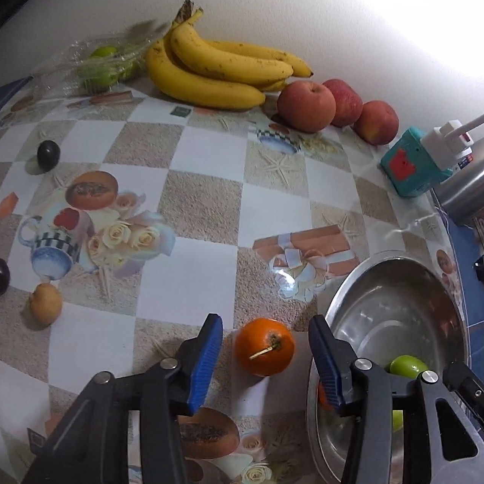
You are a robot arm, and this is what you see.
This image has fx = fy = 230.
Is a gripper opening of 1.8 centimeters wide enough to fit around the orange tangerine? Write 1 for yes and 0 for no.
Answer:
0
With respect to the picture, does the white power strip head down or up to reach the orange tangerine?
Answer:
down
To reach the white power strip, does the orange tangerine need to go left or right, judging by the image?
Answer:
right
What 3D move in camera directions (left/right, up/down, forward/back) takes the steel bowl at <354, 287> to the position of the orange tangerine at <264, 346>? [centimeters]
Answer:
left: 6.8 centimeters / down: 2.7 centimeters / back: 4.3 centimeters
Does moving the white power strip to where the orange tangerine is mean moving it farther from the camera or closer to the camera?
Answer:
closer
